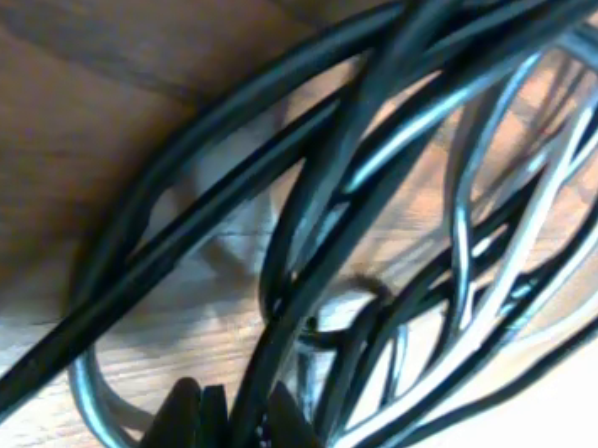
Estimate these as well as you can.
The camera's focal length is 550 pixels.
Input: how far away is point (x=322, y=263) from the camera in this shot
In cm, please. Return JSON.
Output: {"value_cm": 8.9}
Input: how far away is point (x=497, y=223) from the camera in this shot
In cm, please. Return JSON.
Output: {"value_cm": 15.0}
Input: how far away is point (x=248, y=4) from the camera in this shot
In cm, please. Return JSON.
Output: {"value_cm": 6.2}
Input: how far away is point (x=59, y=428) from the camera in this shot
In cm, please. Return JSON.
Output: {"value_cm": 10.0}
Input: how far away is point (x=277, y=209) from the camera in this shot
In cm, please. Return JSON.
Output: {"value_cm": 9.7}
